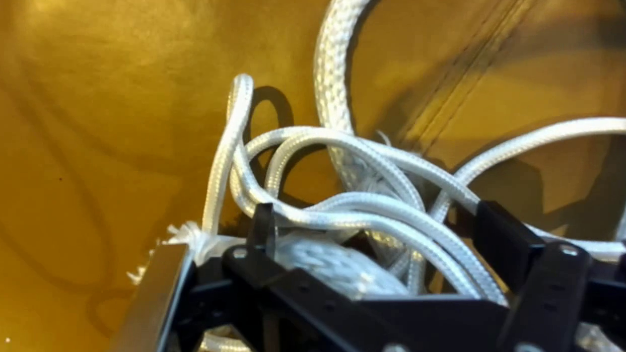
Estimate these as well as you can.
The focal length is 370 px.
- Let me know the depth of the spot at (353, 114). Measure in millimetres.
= 166
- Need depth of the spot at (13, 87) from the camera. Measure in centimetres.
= 18.3
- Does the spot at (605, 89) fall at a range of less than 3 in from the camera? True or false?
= False.
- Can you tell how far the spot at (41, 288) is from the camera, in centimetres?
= 19.2
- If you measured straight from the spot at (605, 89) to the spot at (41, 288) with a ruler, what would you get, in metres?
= 0.282
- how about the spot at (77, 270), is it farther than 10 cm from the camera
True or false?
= True.
